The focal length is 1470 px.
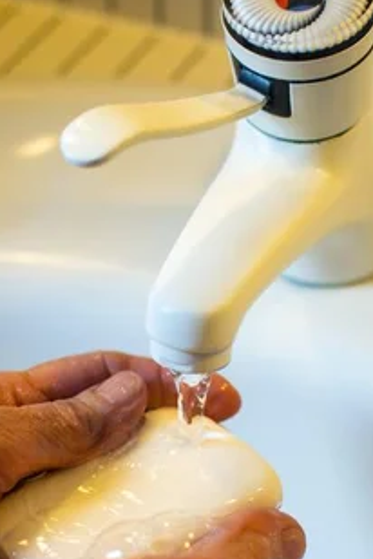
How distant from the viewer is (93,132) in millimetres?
461

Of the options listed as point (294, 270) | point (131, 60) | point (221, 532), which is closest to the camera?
point (221, 532)

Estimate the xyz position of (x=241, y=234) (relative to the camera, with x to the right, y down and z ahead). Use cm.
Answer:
(2, -2, 51)

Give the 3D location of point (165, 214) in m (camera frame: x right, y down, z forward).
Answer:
(-0.01, -0.03, 0.64)

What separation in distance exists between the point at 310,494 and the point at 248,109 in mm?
181

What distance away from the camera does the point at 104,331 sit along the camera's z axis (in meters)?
0.63

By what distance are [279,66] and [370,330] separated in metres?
0.13

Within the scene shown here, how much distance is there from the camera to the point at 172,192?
64cm

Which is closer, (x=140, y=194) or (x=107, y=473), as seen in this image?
(x=107, y=473)

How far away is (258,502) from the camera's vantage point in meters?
0.51

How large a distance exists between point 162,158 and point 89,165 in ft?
0.67

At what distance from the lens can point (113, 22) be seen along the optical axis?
805mm

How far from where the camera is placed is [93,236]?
0.63 metres

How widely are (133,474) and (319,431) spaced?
0.10m

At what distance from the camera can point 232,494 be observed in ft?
1.67

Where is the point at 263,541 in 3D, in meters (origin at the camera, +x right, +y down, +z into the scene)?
(0.03, 0.09, 0.49)

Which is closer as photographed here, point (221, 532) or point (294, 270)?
point (221, 532)

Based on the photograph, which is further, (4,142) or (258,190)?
(4,142)

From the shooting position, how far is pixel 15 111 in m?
0.69

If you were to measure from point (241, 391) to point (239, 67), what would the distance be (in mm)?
150

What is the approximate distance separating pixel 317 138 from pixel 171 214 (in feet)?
0.40

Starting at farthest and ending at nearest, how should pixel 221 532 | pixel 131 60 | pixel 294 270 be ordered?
pixel 131 60 > pixel 294 270 > pixel 221 532

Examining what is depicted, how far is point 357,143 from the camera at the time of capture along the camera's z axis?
1.78ft
